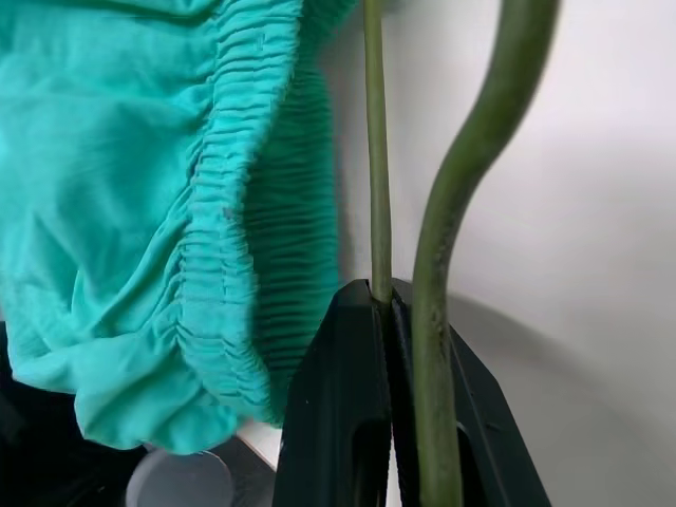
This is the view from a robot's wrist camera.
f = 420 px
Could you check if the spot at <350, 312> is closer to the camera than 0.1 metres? Yes.
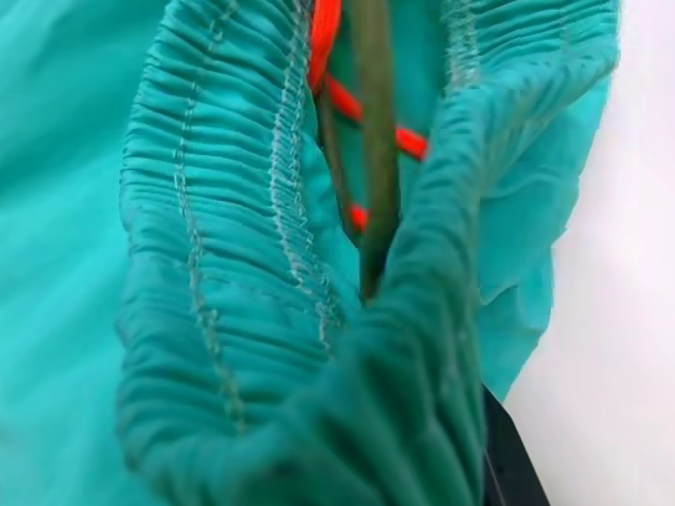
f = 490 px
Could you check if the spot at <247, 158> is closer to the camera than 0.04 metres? No.
